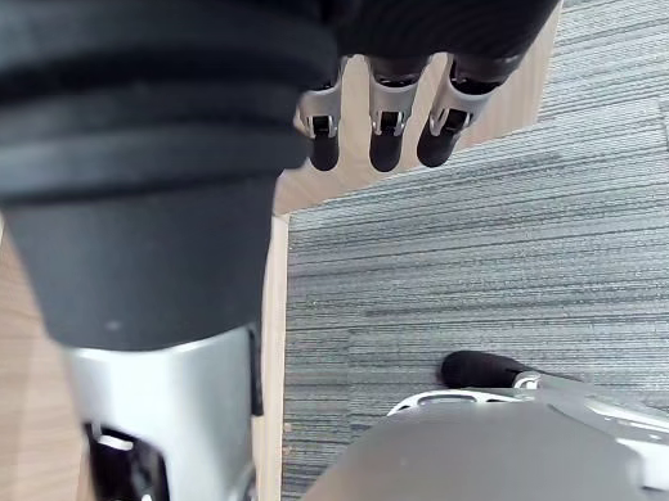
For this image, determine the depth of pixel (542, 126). 64.8 cm
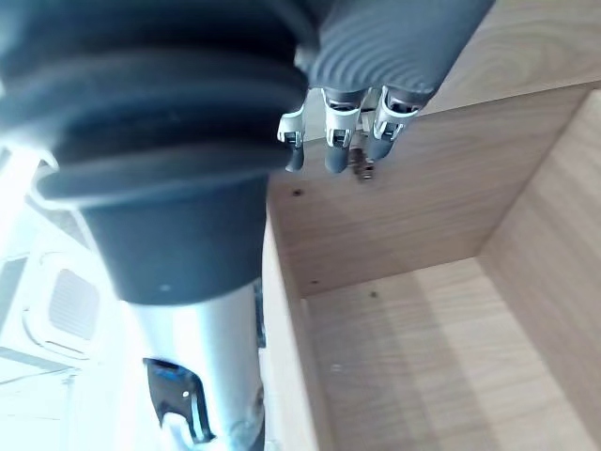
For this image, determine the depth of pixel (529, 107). 28.6 cm
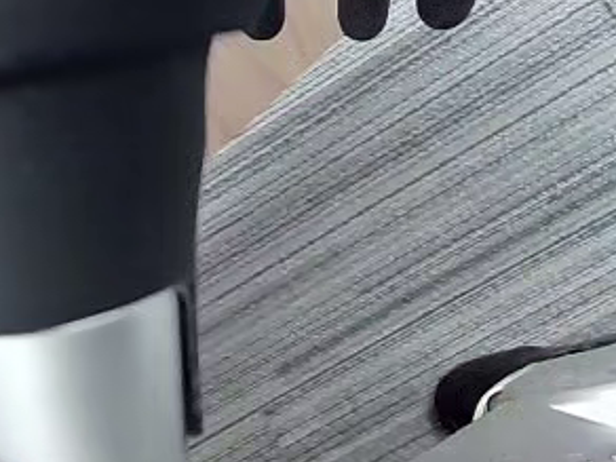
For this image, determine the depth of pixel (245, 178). 69.6 cm
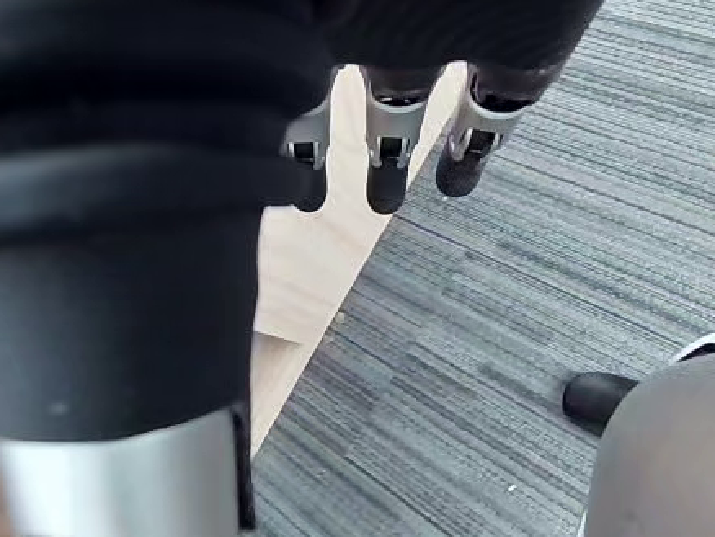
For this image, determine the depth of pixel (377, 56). 8.6 cm
